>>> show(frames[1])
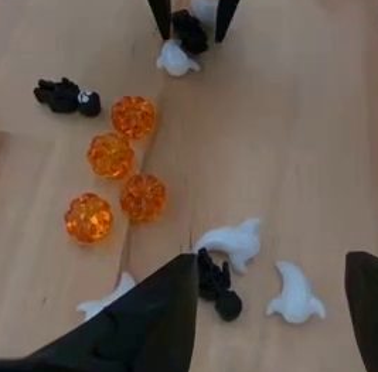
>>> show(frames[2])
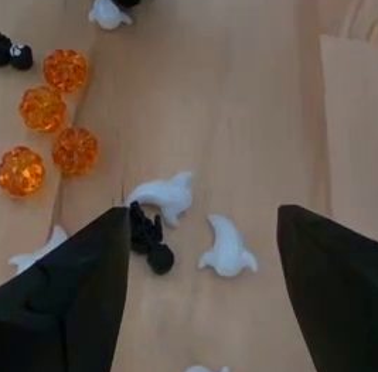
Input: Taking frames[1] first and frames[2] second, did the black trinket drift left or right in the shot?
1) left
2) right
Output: 1
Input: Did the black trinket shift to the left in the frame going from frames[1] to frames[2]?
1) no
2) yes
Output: 2
